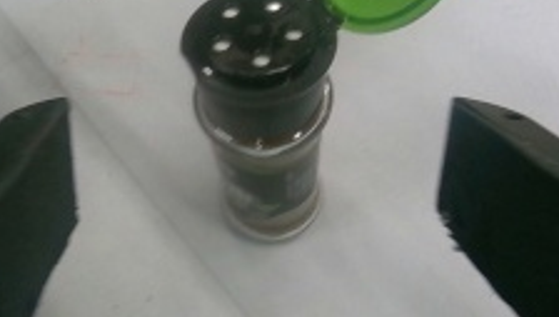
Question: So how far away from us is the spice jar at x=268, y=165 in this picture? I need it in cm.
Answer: Roughly 16.4cm.

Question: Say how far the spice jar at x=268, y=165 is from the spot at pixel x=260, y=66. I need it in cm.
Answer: Roughly 3.9cm.

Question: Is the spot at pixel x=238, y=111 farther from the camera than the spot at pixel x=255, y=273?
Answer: No.

